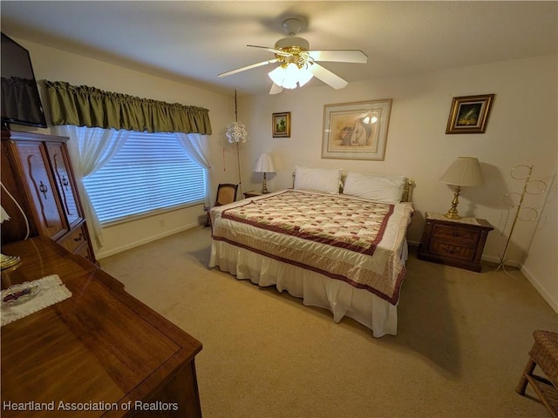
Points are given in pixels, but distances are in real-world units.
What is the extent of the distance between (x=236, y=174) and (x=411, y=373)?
3.96 m

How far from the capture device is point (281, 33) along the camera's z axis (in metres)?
1.85

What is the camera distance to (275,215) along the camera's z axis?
220 cm

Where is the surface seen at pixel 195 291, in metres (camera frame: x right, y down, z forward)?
(-0.82, 0.81, 2.17)

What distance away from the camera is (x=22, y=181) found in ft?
4.74

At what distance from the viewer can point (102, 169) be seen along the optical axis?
267 centimetres

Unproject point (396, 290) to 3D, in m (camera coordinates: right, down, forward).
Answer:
(0.79, 0.55, 1.49)

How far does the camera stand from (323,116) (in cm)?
341

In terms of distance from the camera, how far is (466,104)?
8.25 feet

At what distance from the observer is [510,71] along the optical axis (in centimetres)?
229

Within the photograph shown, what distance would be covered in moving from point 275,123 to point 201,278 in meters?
2.81

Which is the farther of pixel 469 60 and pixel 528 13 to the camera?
pixel 469 60

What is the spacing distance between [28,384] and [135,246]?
116 inches

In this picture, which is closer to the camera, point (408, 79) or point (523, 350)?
point (523, 350)

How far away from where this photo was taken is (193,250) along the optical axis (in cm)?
304

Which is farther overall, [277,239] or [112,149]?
[112,149]

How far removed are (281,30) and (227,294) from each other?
2.36 m

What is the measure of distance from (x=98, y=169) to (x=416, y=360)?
354cm

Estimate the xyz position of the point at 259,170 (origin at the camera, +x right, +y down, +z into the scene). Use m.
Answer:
(-0.34, -0.67, 3.82)

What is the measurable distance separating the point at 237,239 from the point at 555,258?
2962mm

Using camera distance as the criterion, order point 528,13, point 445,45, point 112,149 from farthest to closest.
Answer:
point 112,149, point 445,45, point 528,13

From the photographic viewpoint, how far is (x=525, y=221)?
247 centimetres

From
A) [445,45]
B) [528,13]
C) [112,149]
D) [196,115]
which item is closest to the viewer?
[528,13]
